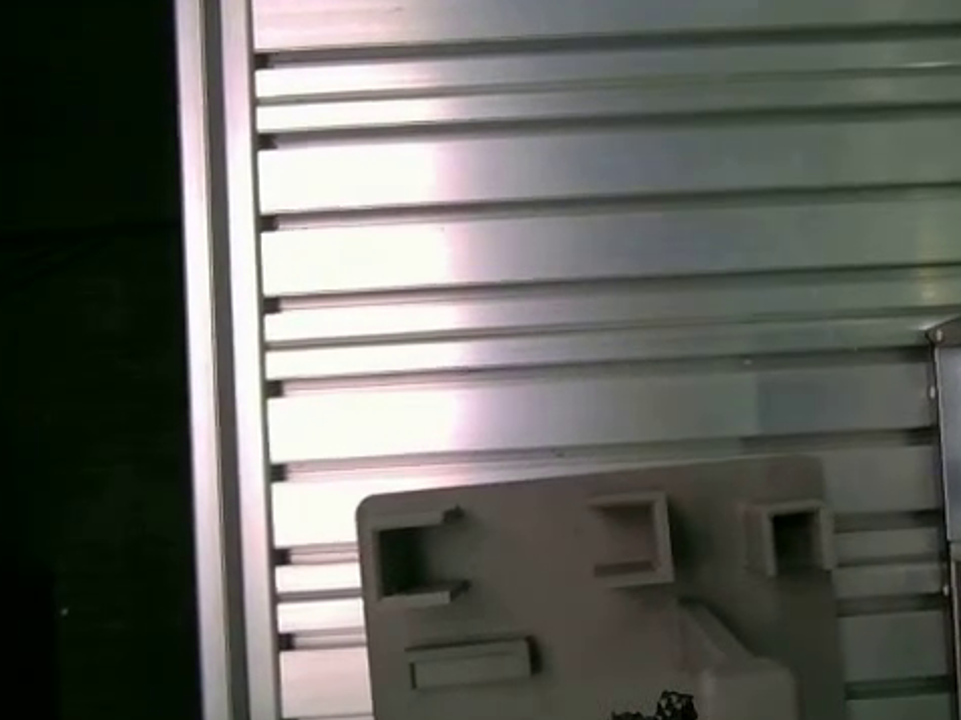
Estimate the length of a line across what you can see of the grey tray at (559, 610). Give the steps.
Physical size ≈ 21.8 cm
Edge pixels: (370, 672), (839, 632)
Size in pixels = sqrt((839 - 370)^2 + (672 - 632)^2) = 471 px
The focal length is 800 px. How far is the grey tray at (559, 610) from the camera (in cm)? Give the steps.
Distance = focal length * physical size / size in pixels = 800 * 21.8 / 471 = 37.0 cm
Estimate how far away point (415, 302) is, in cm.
37.9
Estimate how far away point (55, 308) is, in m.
1.201
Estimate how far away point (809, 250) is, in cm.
38.4
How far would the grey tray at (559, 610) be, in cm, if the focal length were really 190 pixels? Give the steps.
Distance = focal length * physical size / size in pixels = 190 * 21.8 / 471 = 8.8 cm
